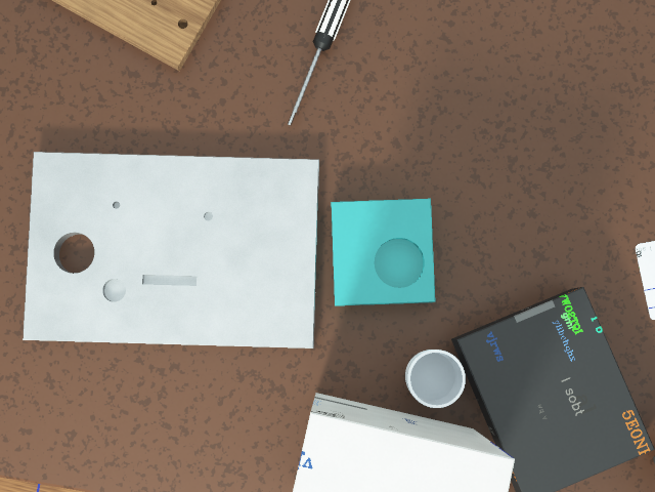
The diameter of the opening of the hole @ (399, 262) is 1.3 inches.
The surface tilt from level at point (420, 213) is 0 degrees.
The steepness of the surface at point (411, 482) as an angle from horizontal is 0 degrees.
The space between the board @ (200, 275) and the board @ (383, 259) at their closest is 0.4 inches.
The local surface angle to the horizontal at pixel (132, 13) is 0 degrees.
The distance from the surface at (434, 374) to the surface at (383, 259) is 3.4 inches.
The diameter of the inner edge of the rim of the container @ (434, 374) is 1.3 inches.
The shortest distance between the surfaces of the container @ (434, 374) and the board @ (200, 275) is 2.6 inches.
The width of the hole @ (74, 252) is 1.1 inches.
